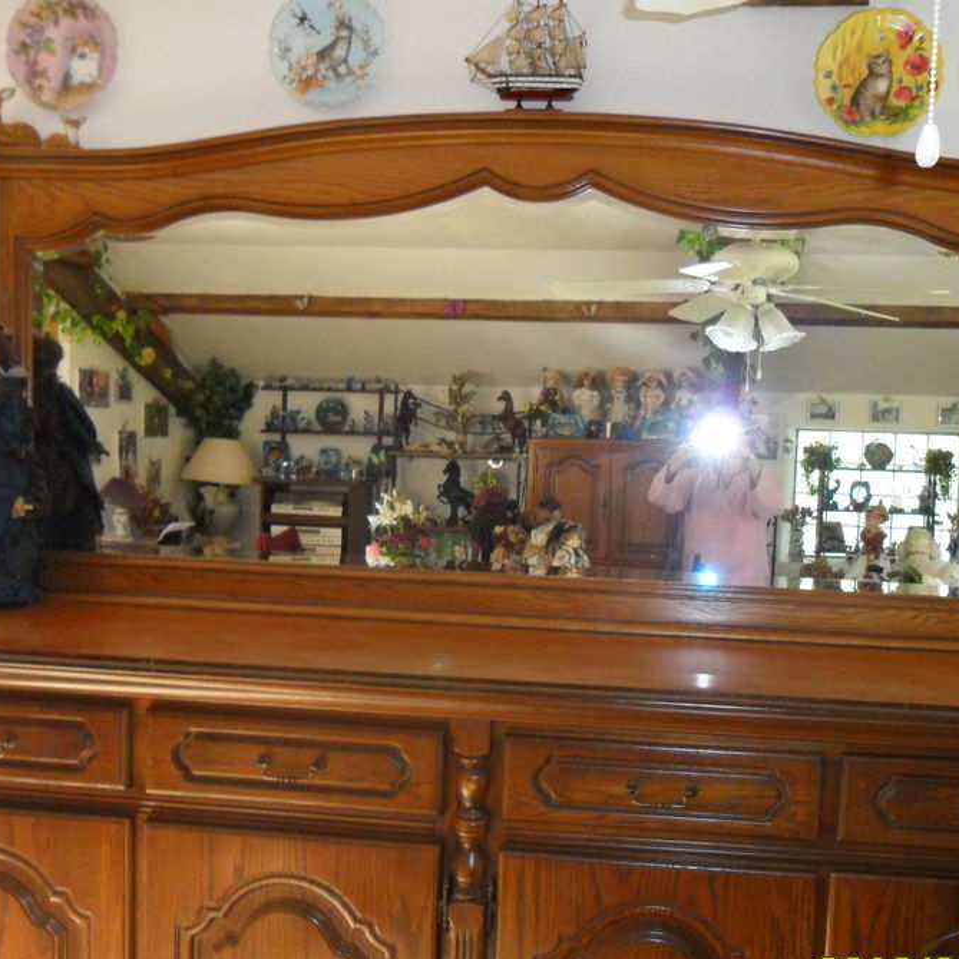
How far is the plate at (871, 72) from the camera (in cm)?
184.5
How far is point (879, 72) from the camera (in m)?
1.83
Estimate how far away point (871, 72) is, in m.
1.83
